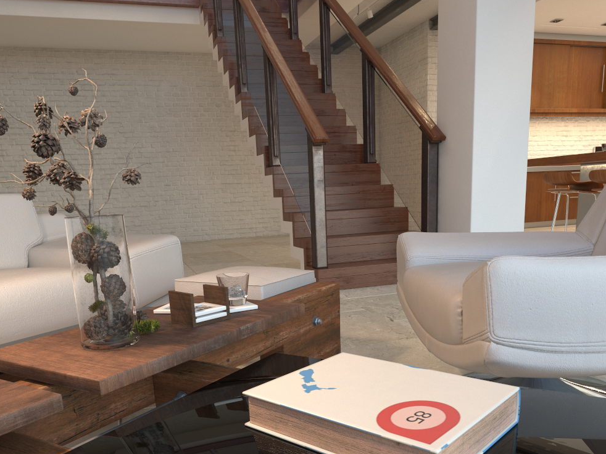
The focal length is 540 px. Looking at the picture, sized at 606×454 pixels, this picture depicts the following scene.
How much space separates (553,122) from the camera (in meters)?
9.21

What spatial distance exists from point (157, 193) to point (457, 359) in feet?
26.0

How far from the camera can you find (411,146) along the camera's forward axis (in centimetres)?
437

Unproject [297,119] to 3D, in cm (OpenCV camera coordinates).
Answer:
(-4, -77, 415)

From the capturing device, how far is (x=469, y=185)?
12.3 ft

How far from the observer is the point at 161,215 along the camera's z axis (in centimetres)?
877

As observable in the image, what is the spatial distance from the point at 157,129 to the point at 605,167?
624 centimetres

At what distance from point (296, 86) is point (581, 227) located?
2.68 meters

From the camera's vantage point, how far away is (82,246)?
1080 mm

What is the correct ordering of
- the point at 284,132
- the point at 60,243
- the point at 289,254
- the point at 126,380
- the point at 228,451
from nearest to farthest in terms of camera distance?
the point at 228,451 → the point at 126,380 → the point at 60,243 → the point at 284,132 → the point at 289,254

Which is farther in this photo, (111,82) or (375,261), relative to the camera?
(111,82)

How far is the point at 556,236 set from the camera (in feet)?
6.49

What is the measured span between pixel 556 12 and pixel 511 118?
4.67 m

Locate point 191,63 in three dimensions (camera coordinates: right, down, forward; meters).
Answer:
(-1.72, -2.47, 8.86)

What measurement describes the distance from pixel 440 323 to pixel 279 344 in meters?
0.51

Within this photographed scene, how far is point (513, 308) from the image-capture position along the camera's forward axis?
45.8 inches

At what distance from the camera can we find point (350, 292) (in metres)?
3.74

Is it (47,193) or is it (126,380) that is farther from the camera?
(47,193)

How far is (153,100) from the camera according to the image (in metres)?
8.69

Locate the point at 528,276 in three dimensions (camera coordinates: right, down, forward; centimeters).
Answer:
(49, 11, 116)

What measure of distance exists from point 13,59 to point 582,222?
27.1ft

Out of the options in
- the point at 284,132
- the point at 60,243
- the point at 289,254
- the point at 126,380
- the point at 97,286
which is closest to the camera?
the point at 126,380

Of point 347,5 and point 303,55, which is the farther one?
point 347,5
